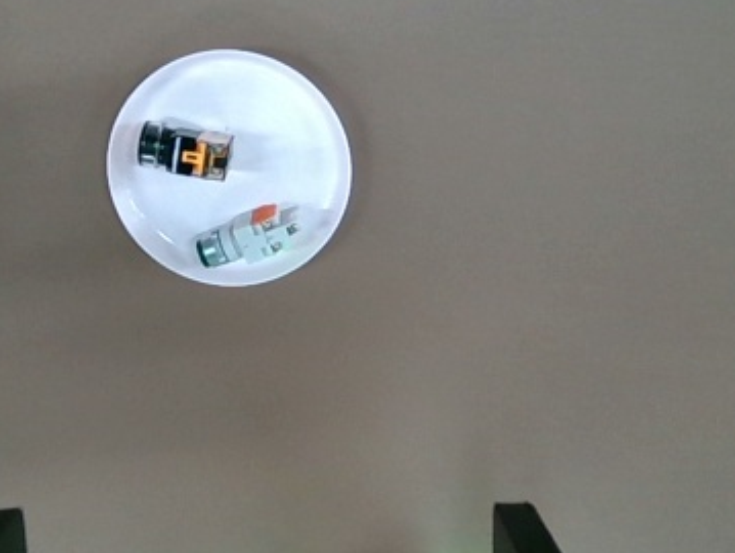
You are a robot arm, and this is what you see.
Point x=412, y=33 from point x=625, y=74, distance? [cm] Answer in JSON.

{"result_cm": 16.3}

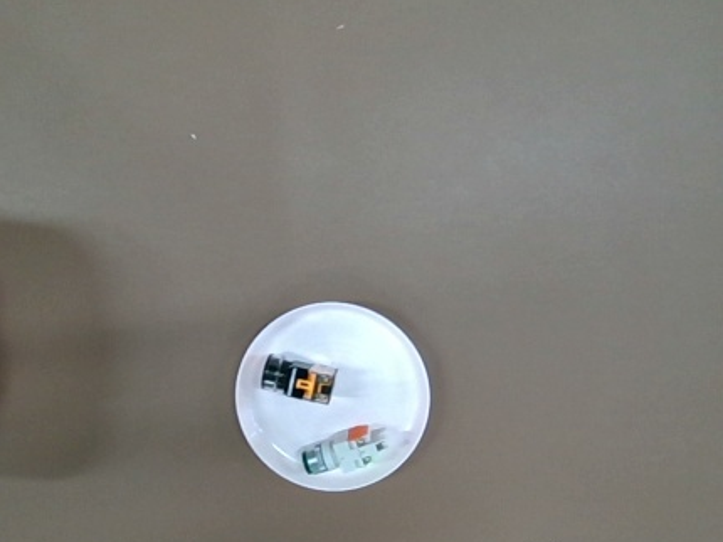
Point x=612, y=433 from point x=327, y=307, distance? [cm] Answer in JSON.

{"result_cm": 30.4}

